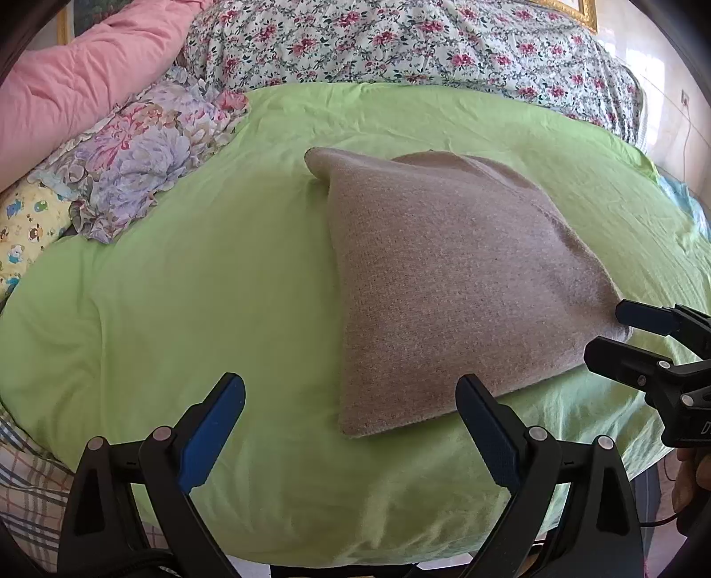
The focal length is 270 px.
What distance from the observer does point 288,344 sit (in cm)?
18.6

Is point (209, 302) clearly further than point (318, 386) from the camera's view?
Yes

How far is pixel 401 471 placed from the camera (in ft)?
0.431

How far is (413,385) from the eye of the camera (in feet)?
0.429

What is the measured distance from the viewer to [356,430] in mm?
130

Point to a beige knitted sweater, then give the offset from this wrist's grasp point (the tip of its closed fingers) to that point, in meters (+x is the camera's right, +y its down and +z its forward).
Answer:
[449,284], offset (0.056, -0.043, 0.017)

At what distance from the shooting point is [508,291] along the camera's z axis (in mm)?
150

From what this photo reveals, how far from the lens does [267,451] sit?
143 millimetres

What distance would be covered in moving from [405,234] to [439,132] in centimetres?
40.4

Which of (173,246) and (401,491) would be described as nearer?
(401,491)

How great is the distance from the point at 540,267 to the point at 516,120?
0.545 metres

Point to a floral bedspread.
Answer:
[400,40]

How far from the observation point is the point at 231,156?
42.9 centimetres

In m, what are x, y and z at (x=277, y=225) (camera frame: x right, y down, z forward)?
(-0.076, -0.078, 0.274)

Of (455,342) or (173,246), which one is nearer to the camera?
(455,342)

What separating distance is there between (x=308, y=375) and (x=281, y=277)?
0.092 metres

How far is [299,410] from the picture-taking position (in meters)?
0.157

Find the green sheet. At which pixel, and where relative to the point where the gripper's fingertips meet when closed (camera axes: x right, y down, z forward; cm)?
(201, 289), offset (-13.7, -4.4, 9.5)

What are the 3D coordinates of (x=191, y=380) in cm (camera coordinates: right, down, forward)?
(-11.7, 5.9, 17.1)

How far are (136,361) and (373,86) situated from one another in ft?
2.106

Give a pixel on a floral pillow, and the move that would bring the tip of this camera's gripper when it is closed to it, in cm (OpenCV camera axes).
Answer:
(147, 151), offset (-35.5, -29.3, 19.9)
